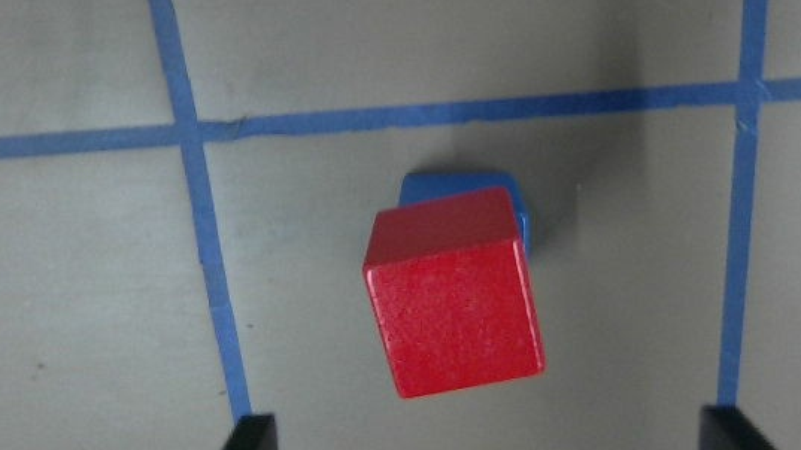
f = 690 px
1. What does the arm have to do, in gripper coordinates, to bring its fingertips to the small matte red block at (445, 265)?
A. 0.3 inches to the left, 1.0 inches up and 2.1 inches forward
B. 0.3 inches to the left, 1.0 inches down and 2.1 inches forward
A.
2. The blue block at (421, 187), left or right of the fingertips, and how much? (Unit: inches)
0.7 inches to the left
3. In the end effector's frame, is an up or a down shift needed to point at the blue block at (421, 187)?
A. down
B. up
B.
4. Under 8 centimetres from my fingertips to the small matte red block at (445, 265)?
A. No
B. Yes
B.
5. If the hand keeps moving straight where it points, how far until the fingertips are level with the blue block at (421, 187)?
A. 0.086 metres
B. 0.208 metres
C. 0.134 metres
C.
